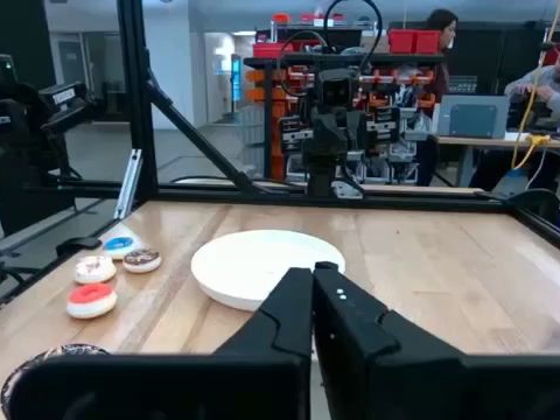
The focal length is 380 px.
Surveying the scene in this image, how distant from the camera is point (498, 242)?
1.974 feet

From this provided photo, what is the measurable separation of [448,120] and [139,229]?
199.8 centimetres

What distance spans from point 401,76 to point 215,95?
111.61 inches

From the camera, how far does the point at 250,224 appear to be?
2.154ft

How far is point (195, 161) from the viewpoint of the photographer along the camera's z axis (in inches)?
134.76

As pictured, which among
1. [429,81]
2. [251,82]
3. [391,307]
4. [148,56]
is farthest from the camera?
[251,82]

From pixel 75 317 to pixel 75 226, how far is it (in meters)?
2.673

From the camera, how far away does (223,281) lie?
18.00 inches

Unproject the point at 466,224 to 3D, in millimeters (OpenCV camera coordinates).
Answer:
(329, 26, 669)

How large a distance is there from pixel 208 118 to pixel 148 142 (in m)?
3.930

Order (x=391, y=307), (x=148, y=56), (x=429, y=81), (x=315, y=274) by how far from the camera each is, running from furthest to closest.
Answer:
(x=429, y=81)
(x=148, y=56)
(x=391, y=307)
(x=315, y=274)

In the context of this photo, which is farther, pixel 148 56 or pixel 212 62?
pixel 212 62

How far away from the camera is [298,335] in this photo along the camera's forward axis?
0.064 m

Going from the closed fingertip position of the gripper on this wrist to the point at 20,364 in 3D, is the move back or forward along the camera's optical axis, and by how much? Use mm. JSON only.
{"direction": "forward", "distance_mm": 217}

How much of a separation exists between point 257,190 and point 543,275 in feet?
1.628

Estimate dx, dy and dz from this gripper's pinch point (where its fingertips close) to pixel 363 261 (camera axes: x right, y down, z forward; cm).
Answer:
(10.7, 5.3, 41.9)

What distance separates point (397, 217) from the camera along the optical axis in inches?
27.40

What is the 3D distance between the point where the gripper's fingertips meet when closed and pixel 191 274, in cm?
40.0

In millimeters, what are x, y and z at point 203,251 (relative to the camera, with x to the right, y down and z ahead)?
(-103, 55, 502)

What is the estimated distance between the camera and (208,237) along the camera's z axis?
1.966 feet

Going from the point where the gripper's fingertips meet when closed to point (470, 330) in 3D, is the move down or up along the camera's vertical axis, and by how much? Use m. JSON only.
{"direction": "down", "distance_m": 0.105}

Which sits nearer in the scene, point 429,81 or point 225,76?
point 429,81

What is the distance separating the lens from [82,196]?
31.98 inches

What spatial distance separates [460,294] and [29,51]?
307.1cm

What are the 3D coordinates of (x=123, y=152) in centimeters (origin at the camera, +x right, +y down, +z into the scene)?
(-150.0, -55.2, 356.2)

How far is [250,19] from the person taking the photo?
4.224 m

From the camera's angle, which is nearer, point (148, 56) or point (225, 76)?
point (148, 56)
